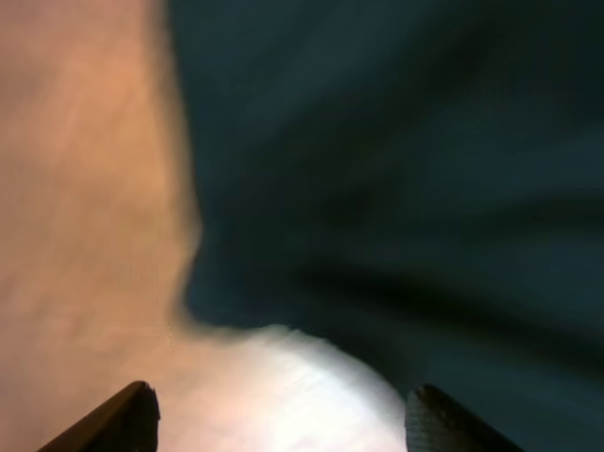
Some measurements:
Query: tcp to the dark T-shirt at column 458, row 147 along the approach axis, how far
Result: About 102 millimeters, forward only.
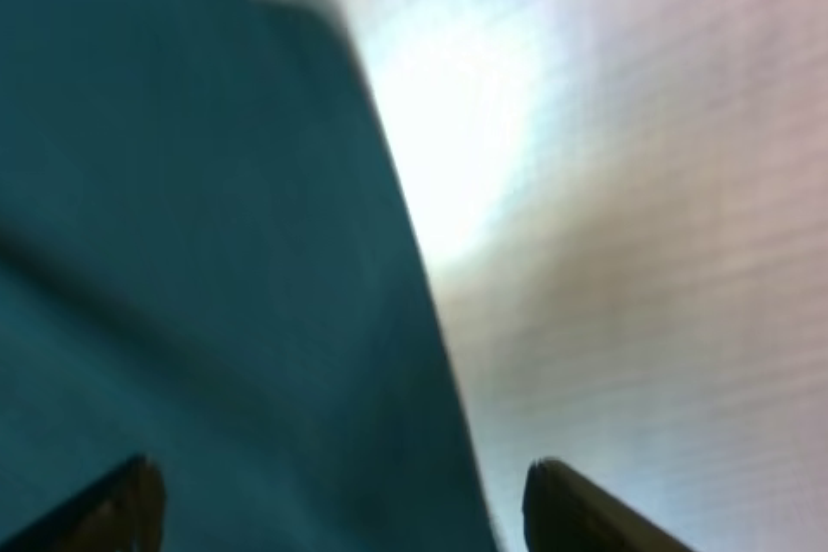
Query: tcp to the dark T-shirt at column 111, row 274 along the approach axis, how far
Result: About 128 millimeters, forward only.
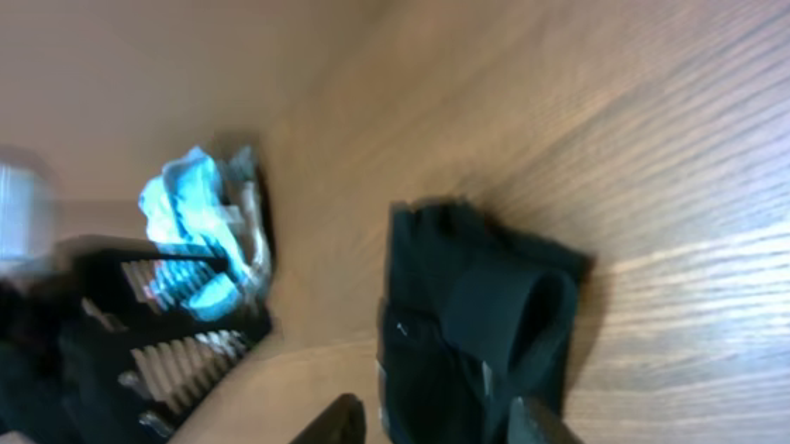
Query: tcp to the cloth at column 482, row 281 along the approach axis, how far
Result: About 217 millimeters, forward only.
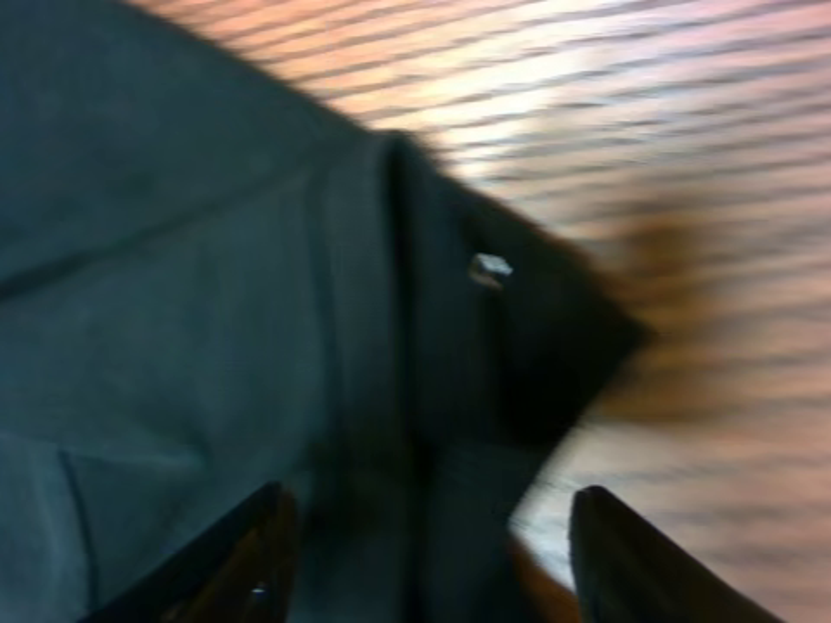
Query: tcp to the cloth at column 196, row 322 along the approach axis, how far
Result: About 48 millimeters, forward only.
